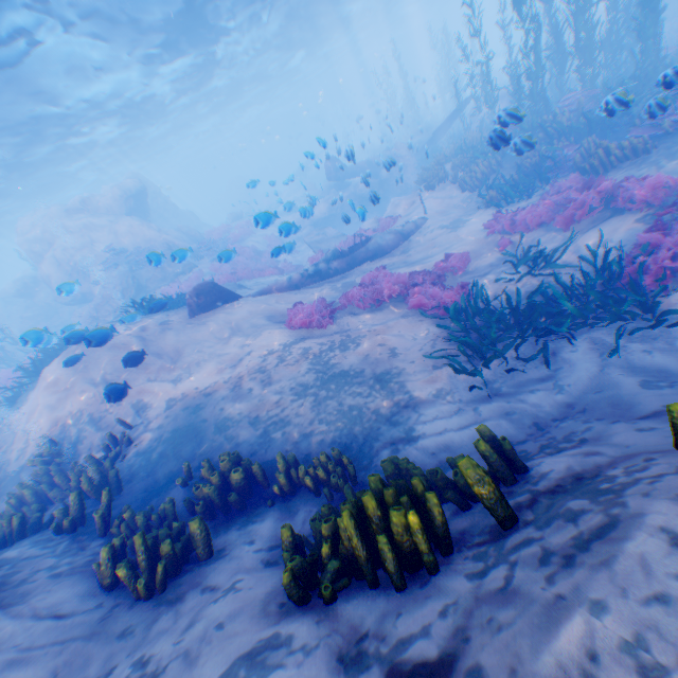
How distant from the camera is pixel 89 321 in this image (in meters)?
19.5

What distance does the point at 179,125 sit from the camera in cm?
3834

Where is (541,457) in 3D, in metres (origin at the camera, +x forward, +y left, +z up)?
(3.87, -2.32, -1.35)

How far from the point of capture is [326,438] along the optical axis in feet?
21.1

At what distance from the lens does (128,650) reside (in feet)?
10.2

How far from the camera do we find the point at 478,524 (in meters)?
3.13

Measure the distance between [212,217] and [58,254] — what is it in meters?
44.4

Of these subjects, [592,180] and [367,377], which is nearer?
[367,377]

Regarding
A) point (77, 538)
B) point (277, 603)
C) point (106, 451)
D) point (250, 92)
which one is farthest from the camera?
point (250, 92)

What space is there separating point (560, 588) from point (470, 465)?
3.77ft

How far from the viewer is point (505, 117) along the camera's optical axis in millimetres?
8430

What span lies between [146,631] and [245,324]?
791 centimetres

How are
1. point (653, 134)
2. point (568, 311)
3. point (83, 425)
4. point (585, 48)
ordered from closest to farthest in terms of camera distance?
point (568, 311), point (83, 425), point (653, 134), point (585, 48)

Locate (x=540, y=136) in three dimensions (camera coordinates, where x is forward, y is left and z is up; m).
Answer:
(13.54, -8.06, 8.10)

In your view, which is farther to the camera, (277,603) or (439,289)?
(439,289)

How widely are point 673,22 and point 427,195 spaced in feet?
60.0

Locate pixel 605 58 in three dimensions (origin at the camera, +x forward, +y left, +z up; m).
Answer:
(14.92, -11.73, 12.33)

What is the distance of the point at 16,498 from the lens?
701 cm

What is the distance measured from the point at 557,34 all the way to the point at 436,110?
32003mm

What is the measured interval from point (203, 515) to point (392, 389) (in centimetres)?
402

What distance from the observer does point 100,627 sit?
137 inches

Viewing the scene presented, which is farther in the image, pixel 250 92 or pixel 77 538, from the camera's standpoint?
pixel 250 92

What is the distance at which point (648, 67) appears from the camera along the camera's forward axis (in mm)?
13438
